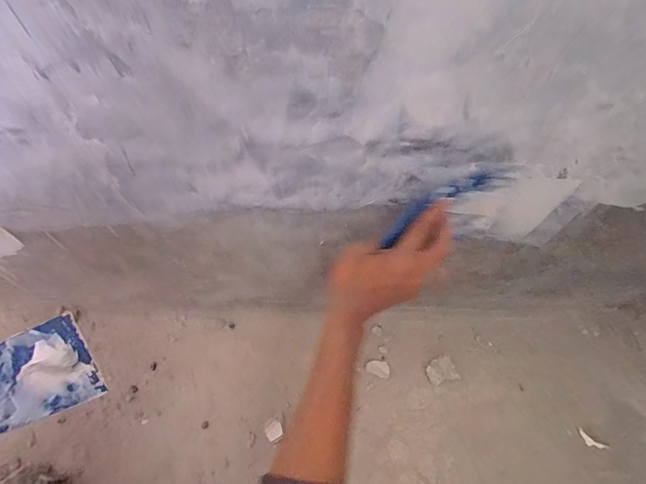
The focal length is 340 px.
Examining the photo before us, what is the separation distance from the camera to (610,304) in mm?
504

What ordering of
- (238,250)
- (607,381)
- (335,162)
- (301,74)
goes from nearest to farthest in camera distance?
(301,74) < (335,162) < (238,250) < (607,381)

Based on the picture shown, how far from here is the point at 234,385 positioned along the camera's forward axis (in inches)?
21.04

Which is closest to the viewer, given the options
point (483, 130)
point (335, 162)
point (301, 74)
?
point (301, 74)

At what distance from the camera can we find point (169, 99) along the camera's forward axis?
280mm

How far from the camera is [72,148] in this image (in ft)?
1.072

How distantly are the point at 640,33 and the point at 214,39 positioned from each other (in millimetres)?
293

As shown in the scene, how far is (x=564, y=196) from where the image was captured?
34.3 cm

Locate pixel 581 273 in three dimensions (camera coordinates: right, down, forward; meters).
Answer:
(0.350, 0.043, 0.455)

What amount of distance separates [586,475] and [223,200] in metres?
0.569

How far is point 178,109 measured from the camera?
0.943 feet

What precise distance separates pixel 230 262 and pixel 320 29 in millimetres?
317

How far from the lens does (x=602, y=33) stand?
0.751 feet

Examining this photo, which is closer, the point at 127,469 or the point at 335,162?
the point at 335,162

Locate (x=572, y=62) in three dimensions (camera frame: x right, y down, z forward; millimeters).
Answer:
(181, -130, 244)

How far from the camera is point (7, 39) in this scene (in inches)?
9.92

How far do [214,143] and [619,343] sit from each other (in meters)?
0.625

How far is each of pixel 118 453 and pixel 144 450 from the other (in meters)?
0.039

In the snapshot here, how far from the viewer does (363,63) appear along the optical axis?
0.250 metres

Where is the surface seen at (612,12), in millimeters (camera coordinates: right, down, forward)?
(189, -150, 219)

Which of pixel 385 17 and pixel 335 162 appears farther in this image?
pixel 335 162

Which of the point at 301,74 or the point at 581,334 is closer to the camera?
the point at 301,74

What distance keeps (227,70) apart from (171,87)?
0.051 m
